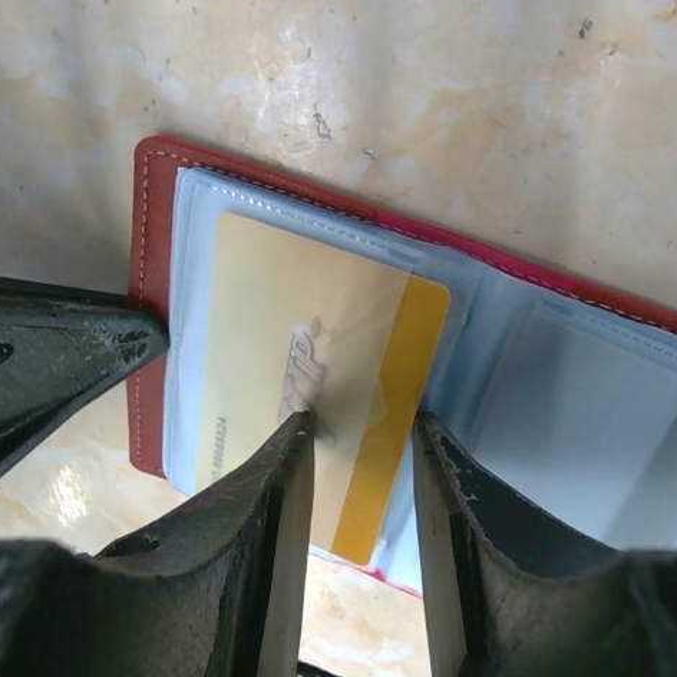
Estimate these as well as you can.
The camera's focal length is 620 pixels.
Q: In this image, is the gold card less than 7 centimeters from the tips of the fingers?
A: yes
